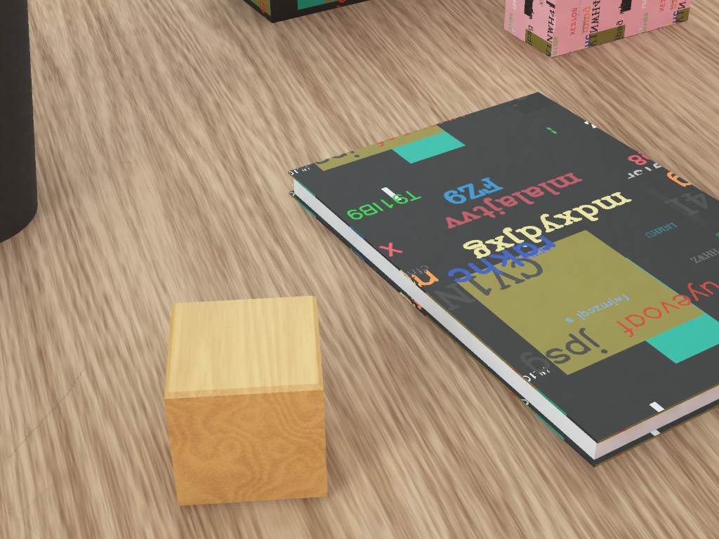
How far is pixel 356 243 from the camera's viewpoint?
0.478m

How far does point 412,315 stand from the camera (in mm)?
446

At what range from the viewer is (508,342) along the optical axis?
41.4cm

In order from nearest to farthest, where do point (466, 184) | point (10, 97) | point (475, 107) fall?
point (10, 97) → point (466, 184) → point (475, 107)

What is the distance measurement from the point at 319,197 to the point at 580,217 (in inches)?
4.03

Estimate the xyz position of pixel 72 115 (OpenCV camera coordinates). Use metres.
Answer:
(-0.133, -0.072, 0.575)

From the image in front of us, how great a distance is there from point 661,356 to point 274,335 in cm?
13.2

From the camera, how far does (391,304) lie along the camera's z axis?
45.1 cm

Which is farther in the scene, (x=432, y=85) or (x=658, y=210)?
(x=432, y=85)

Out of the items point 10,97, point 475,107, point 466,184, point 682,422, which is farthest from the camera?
point 475,107

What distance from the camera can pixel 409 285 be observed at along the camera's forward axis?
1.481 ft

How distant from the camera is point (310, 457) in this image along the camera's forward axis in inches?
14.20

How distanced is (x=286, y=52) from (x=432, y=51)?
7.4 cm

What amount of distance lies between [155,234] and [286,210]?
0.176 feet

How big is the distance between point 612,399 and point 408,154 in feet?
0.551

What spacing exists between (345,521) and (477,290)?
11.0cm

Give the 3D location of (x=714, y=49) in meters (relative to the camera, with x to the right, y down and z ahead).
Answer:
(0.179, -0.111, 0.625)

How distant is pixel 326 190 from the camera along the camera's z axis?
0.496 meters

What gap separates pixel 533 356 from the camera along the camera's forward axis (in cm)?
40.8

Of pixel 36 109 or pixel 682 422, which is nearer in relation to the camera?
pixel 682 422

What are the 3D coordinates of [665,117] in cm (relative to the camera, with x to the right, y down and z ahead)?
(14.0, -6.9, 56.6)

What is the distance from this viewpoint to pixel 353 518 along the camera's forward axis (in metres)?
0.365

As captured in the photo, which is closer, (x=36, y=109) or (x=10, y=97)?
(x=10, y=97)
